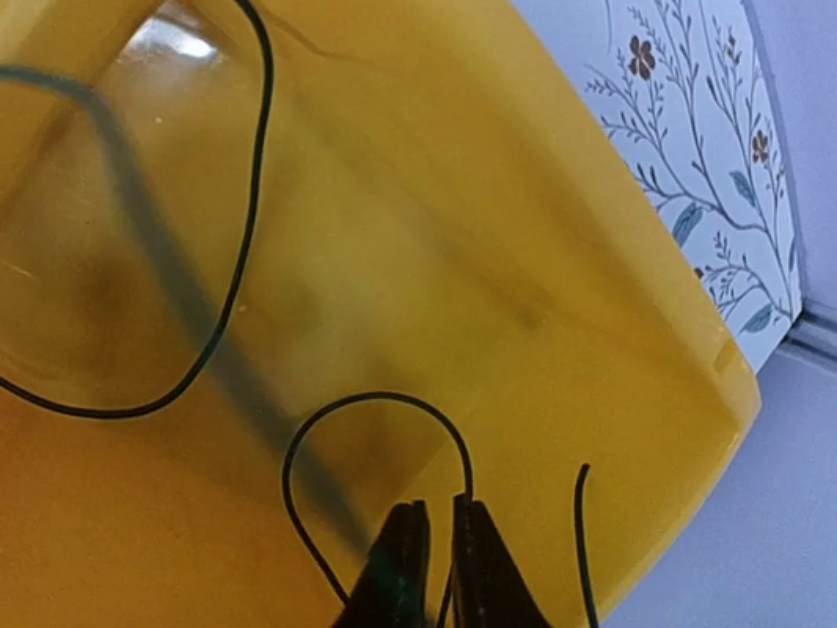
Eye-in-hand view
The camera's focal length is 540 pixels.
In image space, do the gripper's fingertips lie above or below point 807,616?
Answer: The gripper's fingertips appear above point 807,616 in the picture.
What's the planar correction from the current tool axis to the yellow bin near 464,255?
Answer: Move 0.8 cm right and 2.3 cm up.
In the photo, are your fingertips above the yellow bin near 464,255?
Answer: No.
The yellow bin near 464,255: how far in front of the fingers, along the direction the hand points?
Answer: Roughly 7.0 cm ahead of the tips.
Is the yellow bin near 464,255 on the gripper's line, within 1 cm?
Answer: no
